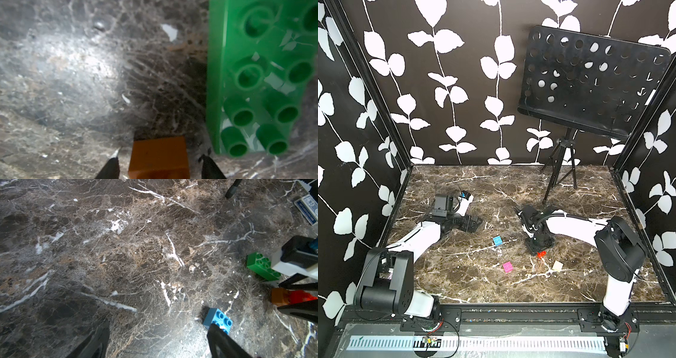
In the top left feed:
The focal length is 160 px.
Q1. how far is the orange blocks near x=159, y=157 away from the gripper tips
Reply in plain English.
A1. That's about 0.6 in.

